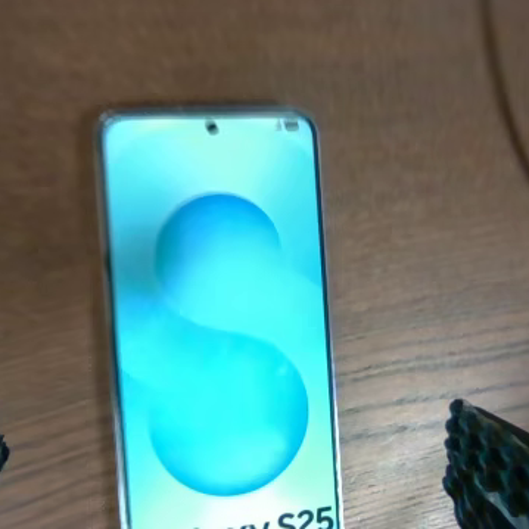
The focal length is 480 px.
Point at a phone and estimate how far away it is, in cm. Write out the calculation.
Pixel: (212, 207)
Opposite edges: (111, 327), (327, 313)
Size in pixels = √((327 − 111)² + (327 − 313)²) = 216 px
Real size ≈ 6.9 cm
Depth = focal length × real size / size in pixels = 480 × 6.9 / 216 = 15.3 cm
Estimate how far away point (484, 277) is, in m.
0.18
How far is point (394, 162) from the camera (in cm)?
17.3
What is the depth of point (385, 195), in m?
0.17
